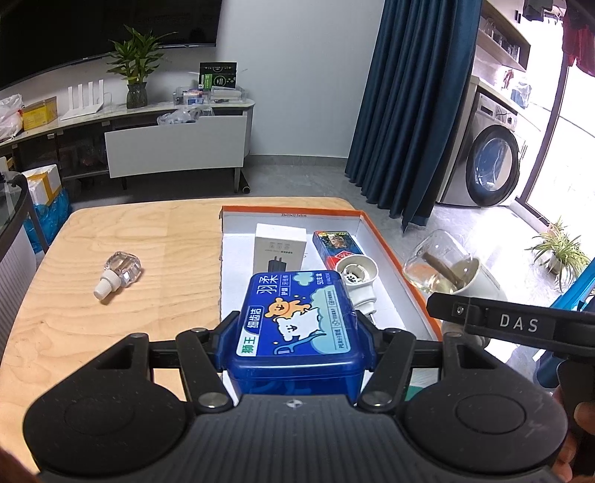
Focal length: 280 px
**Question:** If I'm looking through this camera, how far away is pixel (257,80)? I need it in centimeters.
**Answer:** 113.5

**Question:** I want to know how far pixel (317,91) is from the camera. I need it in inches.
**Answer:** 49.1

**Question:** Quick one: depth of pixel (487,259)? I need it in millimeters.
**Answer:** 1213

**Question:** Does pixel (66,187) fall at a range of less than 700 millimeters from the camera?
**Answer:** no

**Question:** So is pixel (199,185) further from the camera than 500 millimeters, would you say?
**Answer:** yes

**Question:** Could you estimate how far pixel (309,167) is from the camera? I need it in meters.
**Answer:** 1.542

